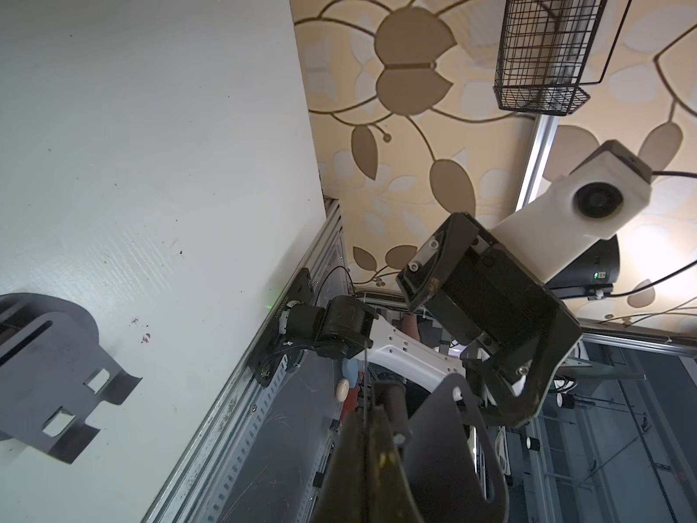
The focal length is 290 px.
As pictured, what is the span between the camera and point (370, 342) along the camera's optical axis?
45.5 centimetres

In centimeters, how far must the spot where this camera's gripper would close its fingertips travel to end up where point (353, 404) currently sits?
103.9

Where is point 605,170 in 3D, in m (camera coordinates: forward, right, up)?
(0.153, 0.144, 0.048)

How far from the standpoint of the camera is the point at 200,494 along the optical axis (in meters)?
0.356

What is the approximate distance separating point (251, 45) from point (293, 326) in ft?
1.199

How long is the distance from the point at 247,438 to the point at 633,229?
782 millimetres

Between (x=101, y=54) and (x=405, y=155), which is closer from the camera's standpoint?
(x=101, y=54)

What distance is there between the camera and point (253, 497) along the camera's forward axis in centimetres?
46.7

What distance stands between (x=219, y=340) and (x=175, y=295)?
9.1 cm

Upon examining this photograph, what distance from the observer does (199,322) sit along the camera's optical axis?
0.334 meters

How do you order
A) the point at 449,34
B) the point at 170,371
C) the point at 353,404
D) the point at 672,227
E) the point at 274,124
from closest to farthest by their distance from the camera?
the point at 170,371 → the point at 274,124 → the point at 449,34 → the point at 672,227 → the point at 353,404

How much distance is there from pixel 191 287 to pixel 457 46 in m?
0.521

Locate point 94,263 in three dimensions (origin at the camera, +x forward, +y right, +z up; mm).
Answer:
(230, -189, -2)

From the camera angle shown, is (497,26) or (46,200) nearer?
(46,200)

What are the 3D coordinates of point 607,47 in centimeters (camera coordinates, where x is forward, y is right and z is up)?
(40.0, 37.8, 29.3)

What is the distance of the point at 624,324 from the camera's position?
67.6 cm

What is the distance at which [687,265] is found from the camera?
1.795 feet

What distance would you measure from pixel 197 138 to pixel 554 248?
332 millimetres

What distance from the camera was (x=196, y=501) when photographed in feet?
1.156

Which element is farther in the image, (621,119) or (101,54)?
(621,119)

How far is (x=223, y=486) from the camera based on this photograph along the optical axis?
0.394m

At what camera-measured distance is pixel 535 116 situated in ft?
1.603

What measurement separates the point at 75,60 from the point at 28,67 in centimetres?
2.8

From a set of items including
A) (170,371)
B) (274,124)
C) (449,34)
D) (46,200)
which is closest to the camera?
(46,200)

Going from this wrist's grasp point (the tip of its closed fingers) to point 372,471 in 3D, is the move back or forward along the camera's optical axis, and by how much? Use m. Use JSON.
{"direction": "back", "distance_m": 0.026}

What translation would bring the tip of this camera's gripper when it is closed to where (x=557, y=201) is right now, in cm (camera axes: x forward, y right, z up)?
(8.3, 12.8, 8.7)

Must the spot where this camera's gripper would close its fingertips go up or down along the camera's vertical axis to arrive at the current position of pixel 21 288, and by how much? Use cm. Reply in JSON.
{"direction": "up", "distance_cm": 3.5}
